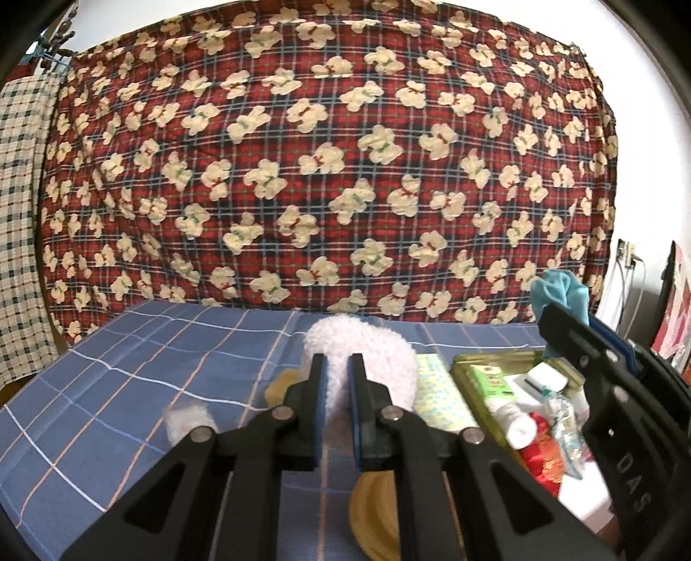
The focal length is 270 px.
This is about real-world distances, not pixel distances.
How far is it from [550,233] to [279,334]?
2.088 ft

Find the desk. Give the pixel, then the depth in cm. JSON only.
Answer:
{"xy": [152, 367], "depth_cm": 29.0}

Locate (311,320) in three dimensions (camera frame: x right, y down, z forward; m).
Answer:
(-0.050, 0.048, 0.489)

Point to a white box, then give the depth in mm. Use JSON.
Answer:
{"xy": [546, 379], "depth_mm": 268}

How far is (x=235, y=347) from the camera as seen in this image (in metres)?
0.374

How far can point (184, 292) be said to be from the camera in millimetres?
517

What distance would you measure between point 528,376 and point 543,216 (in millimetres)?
396

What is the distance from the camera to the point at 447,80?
1.174 feet

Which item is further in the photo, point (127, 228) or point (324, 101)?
point (127, 228)

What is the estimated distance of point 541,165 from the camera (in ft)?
1.356

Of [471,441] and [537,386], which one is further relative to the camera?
[537,386]

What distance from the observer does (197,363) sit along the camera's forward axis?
12.61 inches

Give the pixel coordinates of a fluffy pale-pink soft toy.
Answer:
(368, 361)

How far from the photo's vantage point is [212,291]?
508mm

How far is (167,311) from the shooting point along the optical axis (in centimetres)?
46.6

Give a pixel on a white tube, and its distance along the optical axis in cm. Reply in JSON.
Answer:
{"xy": [511, 420], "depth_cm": 17.4}

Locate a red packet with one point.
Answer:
(540, 459)

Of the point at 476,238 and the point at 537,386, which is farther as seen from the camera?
the point at 476,238

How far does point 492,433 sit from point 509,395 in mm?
88

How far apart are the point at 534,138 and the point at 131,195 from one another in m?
0.889

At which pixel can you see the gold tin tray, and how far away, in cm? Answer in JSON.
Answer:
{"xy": [497, 357], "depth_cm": 31.3}

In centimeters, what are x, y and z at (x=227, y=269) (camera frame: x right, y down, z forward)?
(-21.2, -5.1, 47.7)

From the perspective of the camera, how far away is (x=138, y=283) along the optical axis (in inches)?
20.07
